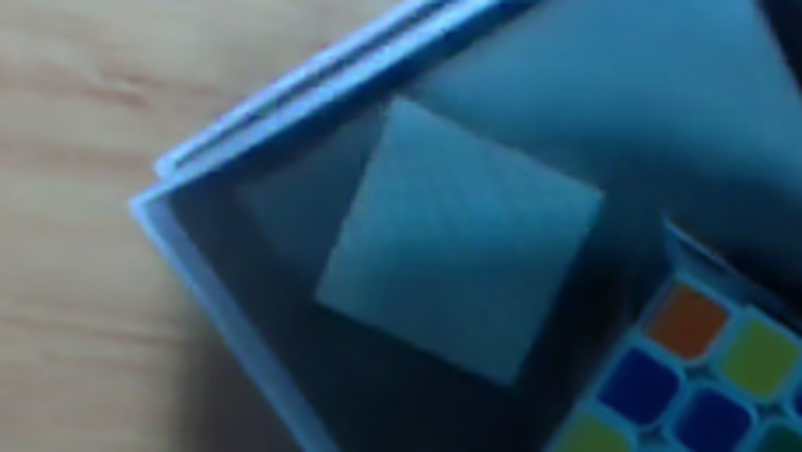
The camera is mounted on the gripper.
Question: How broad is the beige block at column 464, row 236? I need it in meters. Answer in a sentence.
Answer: A grasp on the beige block at column 464, row 236 requires a jaw opening of about 0.05 meters.

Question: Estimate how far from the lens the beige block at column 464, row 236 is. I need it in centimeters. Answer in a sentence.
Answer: The beige block at column 464, row 236 lies at roughly 34 centimeters from the camera.

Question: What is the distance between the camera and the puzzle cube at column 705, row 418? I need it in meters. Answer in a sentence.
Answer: Relative to the camera, the puzzle cube at column 705, row 418 sits at a depth of 0.35 meters.

